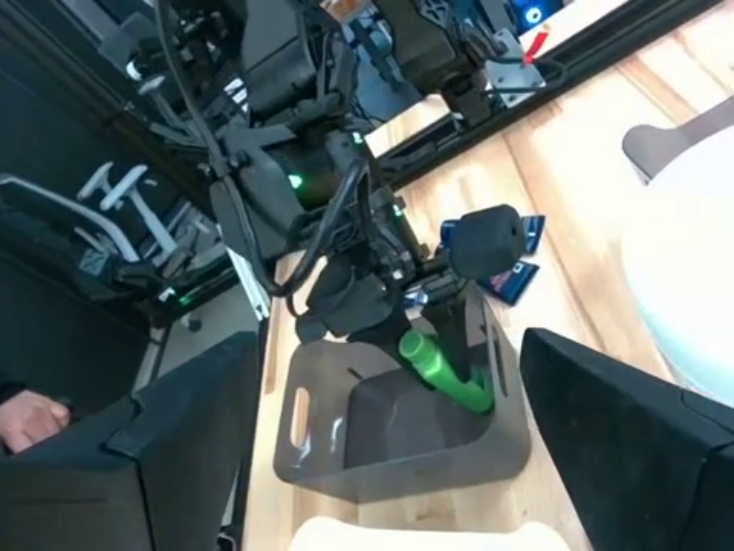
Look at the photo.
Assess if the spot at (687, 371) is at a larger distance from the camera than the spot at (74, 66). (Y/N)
N
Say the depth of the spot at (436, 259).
36.0 cm
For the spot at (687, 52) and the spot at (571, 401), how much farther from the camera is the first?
42.6 cm
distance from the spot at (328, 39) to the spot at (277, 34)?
3.5 cm
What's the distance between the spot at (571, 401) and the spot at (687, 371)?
10.6 cm
